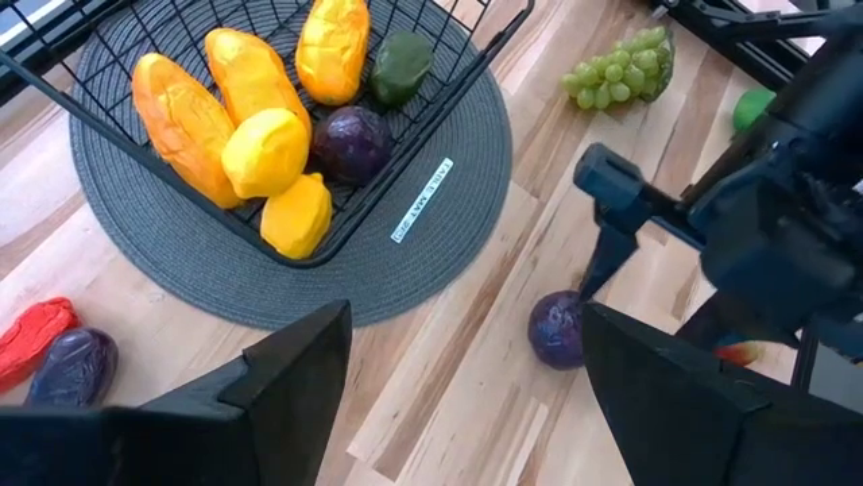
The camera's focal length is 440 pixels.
Pointing the TCP at the basket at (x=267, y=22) means moving it in the image up.
The approach-axis offset between the TCP and the basket is 0.352 meters.
The side offset from the fingertips to the plum at (x=556, y=315) works out to 0.088 meters right.
